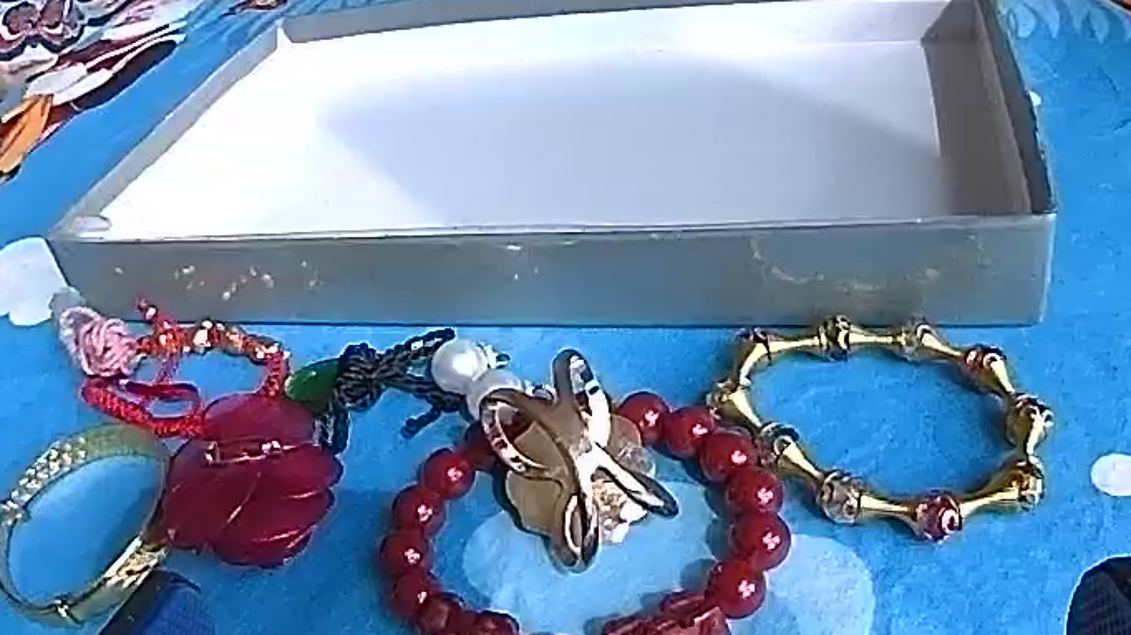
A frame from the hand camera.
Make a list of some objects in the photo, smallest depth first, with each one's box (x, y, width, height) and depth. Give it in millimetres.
gold bracelet: [703, 317, 350, 225]; 194 mm
dark red flower: [156, 391, 184, 176]; 210 mm
red braided bracelet: [60, 300, 230, 139]; 277 mm

